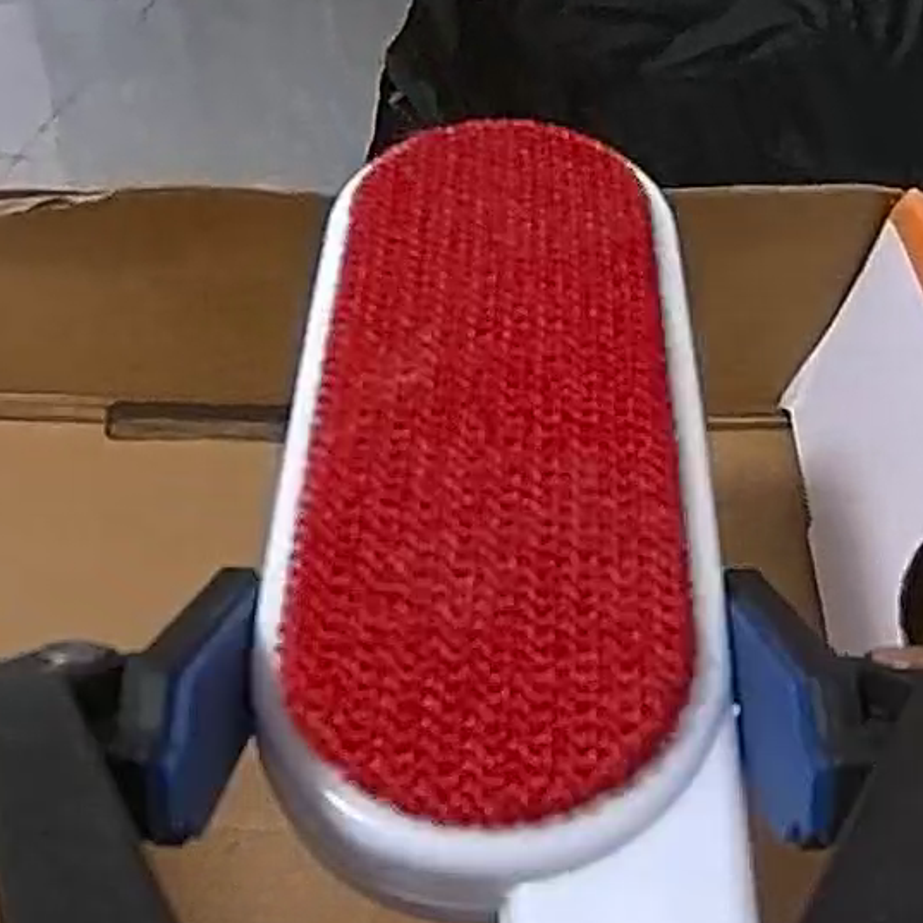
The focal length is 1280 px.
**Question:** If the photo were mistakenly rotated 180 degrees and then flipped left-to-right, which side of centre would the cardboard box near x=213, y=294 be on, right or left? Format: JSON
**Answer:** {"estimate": "left"}

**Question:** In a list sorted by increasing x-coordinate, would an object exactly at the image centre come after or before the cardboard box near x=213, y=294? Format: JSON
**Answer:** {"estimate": "after"}

